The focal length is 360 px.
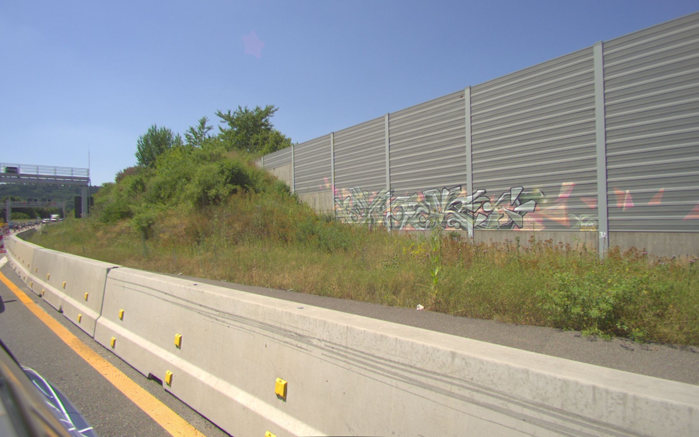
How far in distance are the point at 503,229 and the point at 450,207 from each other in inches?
86.6

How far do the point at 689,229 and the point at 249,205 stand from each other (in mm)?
15094

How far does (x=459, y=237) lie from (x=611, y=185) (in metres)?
4.13

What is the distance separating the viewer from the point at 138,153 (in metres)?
46.7

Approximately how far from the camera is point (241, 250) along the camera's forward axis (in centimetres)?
1188

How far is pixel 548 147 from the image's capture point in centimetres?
1080

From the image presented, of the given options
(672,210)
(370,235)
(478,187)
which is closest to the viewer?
(672,210)

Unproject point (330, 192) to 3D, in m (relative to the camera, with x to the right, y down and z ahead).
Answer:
(-0.73, -1.28, 19.22)

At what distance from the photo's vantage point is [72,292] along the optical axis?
5.76m

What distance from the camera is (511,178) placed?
11742 millimetres

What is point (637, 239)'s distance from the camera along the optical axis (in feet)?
30.2

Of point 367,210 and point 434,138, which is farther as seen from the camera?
point 367,210

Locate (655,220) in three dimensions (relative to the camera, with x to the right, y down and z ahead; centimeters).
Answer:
(766, 6, 893)

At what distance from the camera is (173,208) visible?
63.1 feet

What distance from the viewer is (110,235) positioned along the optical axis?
2131 centimetres

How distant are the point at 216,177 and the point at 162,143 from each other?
34319mm

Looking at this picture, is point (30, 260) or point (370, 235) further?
point (370, 235)

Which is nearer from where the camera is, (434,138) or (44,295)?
(44,295)

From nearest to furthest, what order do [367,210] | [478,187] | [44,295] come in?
[44,295] → [478,187] → [367,210]

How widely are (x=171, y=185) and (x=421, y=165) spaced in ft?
48.4

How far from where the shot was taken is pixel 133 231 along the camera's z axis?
19.4 metres

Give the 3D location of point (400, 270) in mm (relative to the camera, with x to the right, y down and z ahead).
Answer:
(1220, 1112, 7871)

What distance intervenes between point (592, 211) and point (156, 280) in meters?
11.8
